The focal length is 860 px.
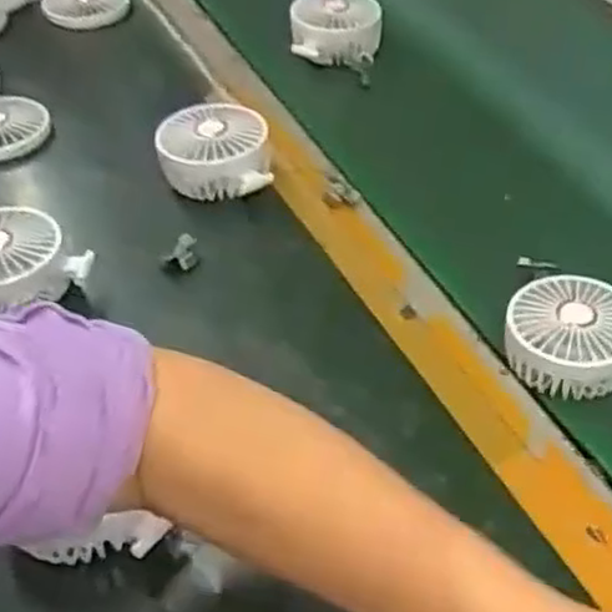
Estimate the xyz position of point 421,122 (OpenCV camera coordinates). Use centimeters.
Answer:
(11.5, -17.4, 86.0)

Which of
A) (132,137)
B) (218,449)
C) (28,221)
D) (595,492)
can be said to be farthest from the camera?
(132,137)

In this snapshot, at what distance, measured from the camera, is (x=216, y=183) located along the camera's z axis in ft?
2.278

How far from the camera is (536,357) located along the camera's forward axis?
1.739 feet

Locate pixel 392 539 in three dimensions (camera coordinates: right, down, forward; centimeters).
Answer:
(3.0, 8.1, 28.9)

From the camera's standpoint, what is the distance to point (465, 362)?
56.7cm

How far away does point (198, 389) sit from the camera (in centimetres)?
36.5

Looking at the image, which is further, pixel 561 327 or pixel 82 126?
pixel 82 126

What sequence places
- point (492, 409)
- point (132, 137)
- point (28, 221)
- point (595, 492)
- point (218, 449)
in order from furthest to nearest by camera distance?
1. point (132, 137)
2. point (28, 221)
3. point (492, 409)
4. point (595, 492)
5. point (218, 449)

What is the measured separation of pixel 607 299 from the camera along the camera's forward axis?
55.3 cm

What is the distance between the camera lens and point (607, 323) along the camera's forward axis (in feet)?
1.763

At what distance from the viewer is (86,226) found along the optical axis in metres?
0.696

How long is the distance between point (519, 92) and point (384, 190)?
157 millimetres

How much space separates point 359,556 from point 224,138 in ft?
1.511

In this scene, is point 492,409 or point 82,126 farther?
point 82,126

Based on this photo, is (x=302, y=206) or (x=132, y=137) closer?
(x=302, y=206)

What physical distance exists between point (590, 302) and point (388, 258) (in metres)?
0.155

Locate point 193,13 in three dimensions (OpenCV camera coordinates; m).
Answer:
(-0.106, -0.284, 0.929)

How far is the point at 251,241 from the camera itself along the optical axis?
0.671 m

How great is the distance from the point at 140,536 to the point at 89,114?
48.9 cm

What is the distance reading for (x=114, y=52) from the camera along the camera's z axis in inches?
35.79

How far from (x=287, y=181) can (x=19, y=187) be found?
0.222 meters

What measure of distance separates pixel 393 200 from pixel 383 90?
4.60 inches
